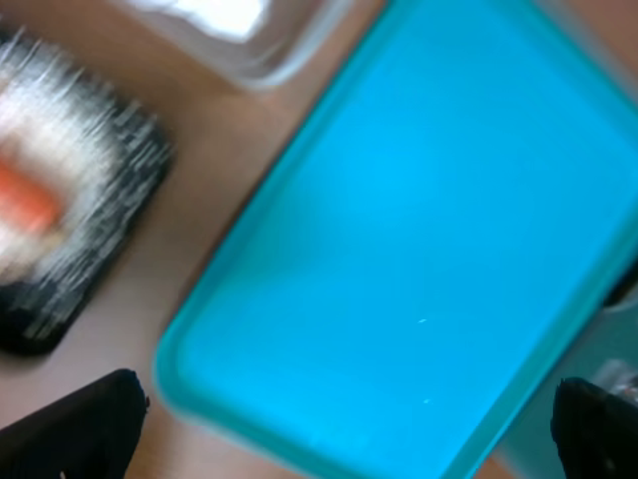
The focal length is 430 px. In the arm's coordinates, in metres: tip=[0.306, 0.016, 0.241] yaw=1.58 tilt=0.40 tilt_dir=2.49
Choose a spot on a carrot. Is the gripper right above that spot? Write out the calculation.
Carrot: pixel (4, 190)
Where the gripper would land: (267, 240)
Gap right in the picture ≈ -0.168 m
Gap up in the picture ≈ 0.039 m
Picture right, in the arm's axes = (cos(yaw), sin(yaw)) = (cos(1.58), sin(1.58)) = (-0.009, 1.000)
Picture up, in the arm's axes = (-sin(yaw), cos(yaw)) = (-1.000, -0.009)
Move = gap right × picture right + gap up × picture up = -0.168 × (-0.009, 1.000) + 0.039 × (-1.000, -0.009) = (-0.037, -0.168) m
New position = tip + move = (0.306, 0.016) + (-0.037, -0.168) = (0.269, -0.152) m
Distance to move = √((-0.037)² + (-0.168)²) = 0.172 m
Lined up (within 0.02 m)? 0.172 ≥ 0.02, so no
